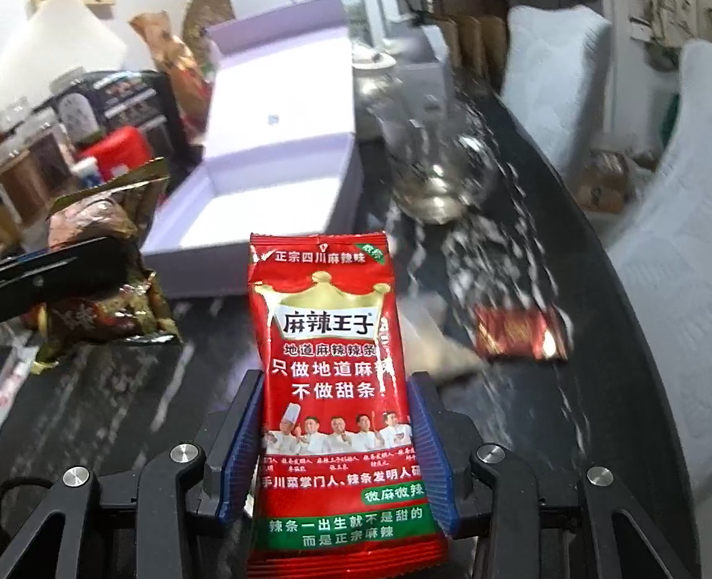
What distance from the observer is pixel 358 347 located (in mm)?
124

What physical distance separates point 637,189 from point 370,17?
134.9 cm

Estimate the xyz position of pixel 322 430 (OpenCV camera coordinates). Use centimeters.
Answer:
(-0.9, 4.1, 10.4)

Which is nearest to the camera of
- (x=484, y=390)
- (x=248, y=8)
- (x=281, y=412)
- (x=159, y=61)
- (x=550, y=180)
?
(x=281, y=412)

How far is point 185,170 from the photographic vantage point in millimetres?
556

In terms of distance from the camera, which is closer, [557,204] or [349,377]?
[349,377]

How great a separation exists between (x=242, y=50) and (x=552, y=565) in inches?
28.15

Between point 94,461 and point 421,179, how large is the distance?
0.373 meters

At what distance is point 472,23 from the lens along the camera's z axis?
912mm

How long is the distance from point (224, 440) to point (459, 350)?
17.6 cm

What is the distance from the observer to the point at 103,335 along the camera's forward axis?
0.433ft

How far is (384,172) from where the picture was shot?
0.479 meters

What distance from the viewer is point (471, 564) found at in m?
0.149

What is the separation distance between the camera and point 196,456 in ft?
0.242

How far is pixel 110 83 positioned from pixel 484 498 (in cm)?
64.7

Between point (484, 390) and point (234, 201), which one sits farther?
point (234, 201)

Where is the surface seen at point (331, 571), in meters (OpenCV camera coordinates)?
(-0.005, 0.074, 0.080)

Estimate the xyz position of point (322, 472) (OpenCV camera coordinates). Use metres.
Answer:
(-0.009, 0.050, 0.096)

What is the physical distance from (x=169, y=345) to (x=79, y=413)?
0.367 feet

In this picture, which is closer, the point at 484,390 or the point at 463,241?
the point at 484,390

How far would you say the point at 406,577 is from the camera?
0.151 meters

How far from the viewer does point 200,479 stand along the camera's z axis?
0.072 meters

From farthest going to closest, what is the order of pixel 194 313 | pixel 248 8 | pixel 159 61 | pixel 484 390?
1. pixel 248 8
2. pixel 159 61
3. pixel 194 313
4. pixel 484 390
